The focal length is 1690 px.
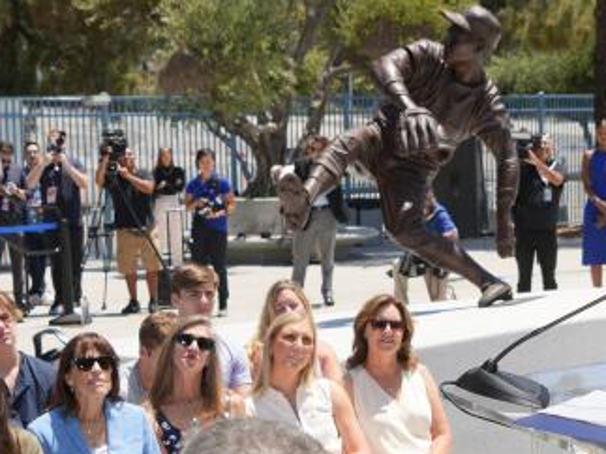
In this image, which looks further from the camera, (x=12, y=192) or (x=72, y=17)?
(x=72, y=17)

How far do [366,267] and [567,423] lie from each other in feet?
59.4

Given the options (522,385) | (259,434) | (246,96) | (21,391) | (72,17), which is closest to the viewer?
(259,434)

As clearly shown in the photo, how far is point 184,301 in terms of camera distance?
7048 millimetres

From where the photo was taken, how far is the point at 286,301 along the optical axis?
6347 millimetres

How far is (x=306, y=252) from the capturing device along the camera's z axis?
13.6 metres

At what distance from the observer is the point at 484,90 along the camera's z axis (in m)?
9.68

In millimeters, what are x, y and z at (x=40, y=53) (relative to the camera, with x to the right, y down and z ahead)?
(-5202, -3428, 34340)

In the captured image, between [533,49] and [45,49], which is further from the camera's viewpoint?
[45,49]

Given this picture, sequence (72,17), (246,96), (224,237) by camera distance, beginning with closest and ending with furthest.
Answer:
(224,237) < (246,96) < (72,17)

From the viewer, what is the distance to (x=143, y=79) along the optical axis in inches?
1338

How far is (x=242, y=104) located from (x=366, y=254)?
2.68 meters

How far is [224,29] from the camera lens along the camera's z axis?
76.7 feet

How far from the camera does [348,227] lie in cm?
2392

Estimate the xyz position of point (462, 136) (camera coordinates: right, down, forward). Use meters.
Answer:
(0.91, -0.52, 9.70)

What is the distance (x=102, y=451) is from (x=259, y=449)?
10.4 feet

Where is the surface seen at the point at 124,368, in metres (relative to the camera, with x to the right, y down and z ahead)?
(-0.80, 0.64, 7.64)

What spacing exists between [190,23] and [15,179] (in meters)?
7.51

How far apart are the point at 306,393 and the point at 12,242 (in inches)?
419

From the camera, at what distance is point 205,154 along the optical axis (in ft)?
52.3

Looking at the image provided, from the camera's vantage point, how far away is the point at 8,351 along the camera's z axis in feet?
20.0

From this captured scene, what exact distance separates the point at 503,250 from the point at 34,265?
7.78 metres
